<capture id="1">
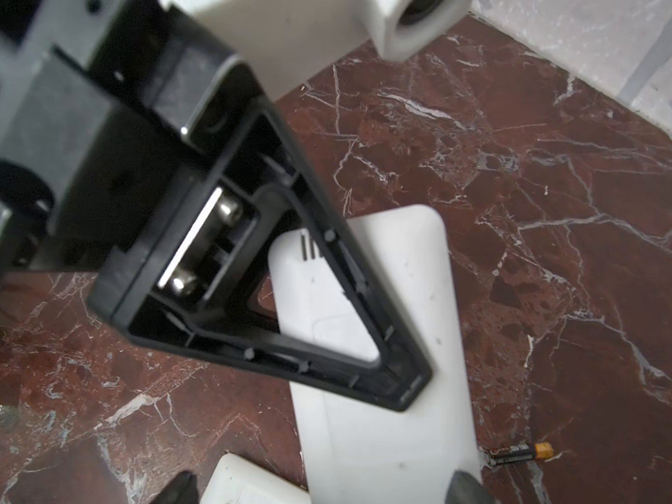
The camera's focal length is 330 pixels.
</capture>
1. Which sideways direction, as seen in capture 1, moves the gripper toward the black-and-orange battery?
Right.
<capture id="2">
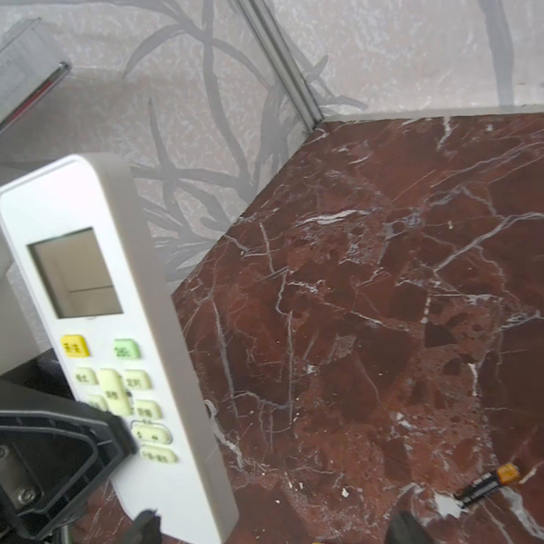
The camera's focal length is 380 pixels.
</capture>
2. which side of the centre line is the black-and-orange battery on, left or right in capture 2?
Right.
